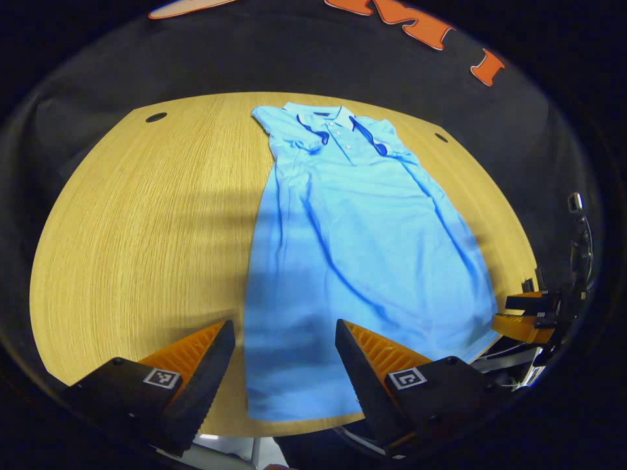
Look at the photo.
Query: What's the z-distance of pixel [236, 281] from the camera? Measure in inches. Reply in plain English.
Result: I'd estimate 7.4 inches.
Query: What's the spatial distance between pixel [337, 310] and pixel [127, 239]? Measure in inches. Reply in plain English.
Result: Approximately 9.9 inches.
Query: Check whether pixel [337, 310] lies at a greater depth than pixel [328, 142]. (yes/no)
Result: no
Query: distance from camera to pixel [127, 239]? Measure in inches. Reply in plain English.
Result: Around 6.8 inches.
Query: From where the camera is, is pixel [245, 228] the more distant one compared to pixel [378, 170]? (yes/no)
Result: no
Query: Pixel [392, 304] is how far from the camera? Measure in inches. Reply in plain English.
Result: Roughly 7.9 inches.
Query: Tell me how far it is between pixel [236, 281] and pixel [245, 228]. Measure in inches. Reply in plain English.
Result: It's about 2.7 inches.
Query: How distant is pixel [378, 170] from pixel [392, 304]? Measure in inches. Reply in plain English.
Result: About 9.3 inches, straight-line.
